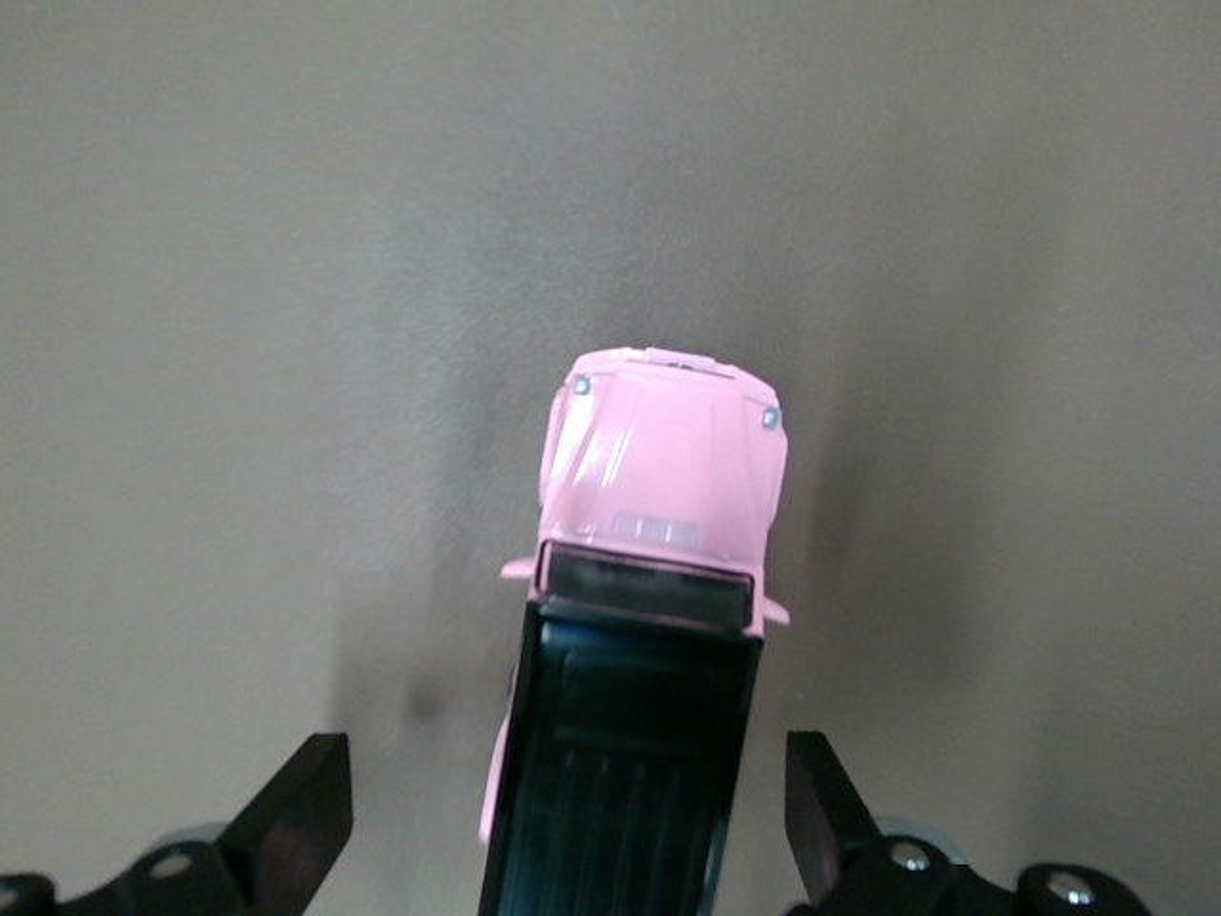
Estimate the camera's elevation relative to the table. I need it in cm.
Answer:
approx. 17.9 cm
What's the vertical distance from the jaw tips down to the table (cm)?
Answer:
approx. 1.7 cm
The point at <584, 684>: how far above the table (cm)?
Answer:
approx. 5.1 cm
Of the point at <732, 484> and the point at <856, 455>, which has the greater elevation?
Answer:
the point at <732, 484>
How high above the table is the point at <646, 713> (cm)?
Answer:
approx. 5.1 cm
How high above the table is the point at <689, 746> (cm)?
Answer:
approx. 5.1 cm
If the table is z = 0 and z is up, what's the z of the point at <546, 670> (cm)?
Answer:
approx. 5.1 cm
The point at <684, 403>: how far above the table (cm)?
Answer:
approx. 3.7 cm
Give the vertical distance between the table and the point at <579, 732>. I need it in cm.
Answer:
approx. 5.1 cm
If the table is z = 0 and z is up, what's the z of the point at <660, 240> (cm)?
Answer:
approx. 0.0 cm
